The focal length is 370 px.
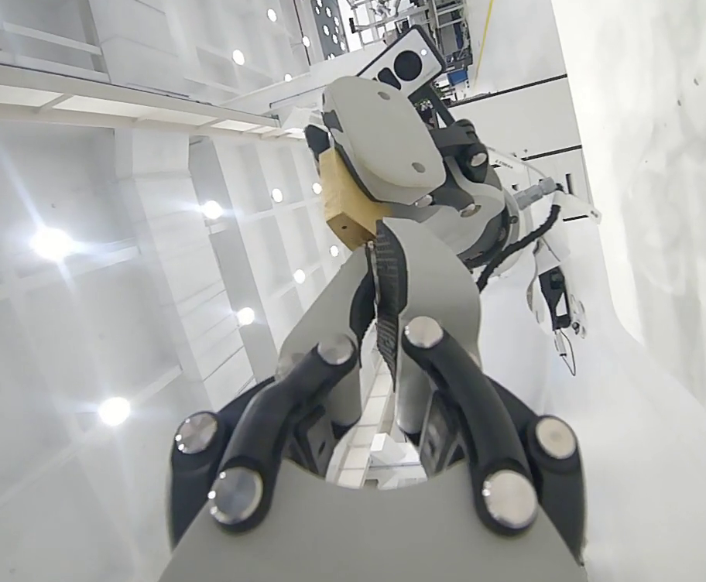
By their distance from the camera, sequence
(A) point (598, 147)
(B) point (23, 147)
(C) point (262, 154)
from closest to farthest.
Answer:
(A) point (598, 147) → (B) point (23, 147) → (C) point (262, 154)

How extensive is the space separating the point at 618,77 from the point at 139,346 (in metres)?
4.435

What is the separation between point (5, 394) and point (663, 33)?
158.94 inches

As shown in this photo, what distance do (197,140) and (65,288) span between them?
2.393 m

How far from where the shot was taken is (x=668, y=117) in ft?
0.856

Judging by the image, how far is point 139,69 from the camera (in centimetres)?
375.0

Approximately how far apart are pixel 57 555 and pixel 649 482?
4.372 metres

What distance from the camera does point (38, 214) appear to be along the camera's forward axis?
3069 mm

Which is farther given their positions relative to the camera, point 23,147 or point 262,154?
point 262,154

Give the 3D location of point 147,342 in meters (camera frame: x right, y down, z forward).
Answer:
(-2.175, 0.540, 4.024)

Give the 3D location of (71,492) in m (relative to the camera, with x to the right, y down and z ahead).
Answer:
(-2.393, 1.729, 3.232)

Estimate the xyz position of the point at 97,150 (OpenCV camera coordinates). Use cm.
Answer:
(-260.7, -142.5, 357.4)

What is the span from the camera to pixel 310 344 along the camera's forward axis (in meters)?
0.101

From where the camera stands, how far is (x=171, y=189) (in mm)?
4155

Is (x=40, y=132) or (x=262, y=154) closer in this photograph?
(x=40, y=132)

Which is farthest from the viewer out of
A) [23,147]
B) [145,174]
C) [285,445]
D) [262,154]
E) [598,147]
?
[262,154]

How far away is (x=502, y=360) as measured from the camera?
4718mm

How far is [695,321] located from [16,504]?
162.97 inches

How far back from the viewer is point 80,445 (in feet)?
10.784

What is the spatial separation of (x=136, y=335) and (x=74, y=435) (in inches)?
40.84

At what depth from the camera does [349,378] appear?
3.87 inches

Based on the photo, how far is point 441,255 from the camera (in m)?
0.115

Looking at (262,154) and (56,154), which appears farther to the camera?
(262,154)
